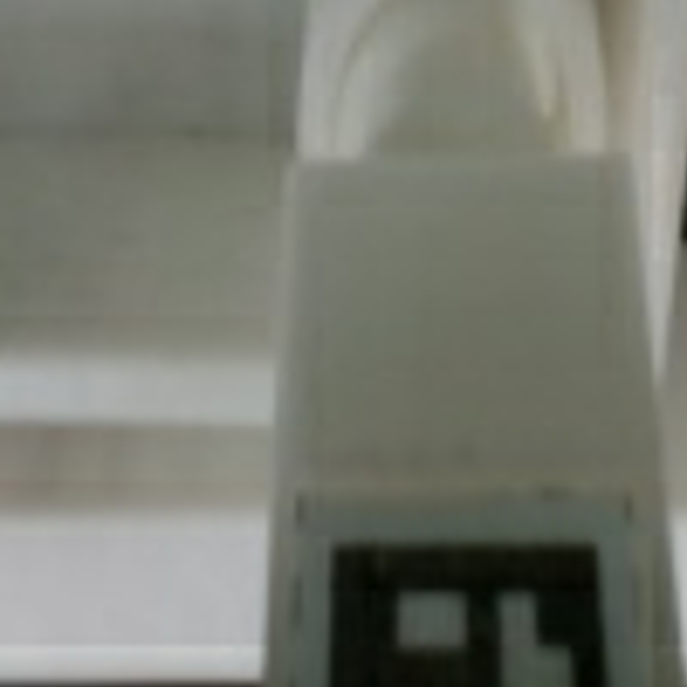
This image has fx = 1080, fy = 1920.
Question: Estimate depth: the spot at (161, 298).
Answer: Around 14.2 cm

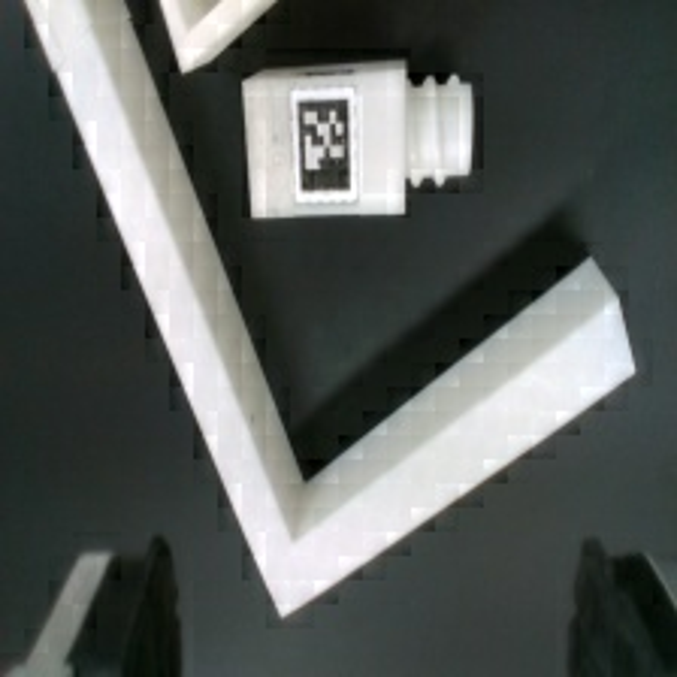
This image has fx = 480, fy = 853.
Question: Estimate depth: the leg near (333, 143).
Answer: Around 18.9 cm

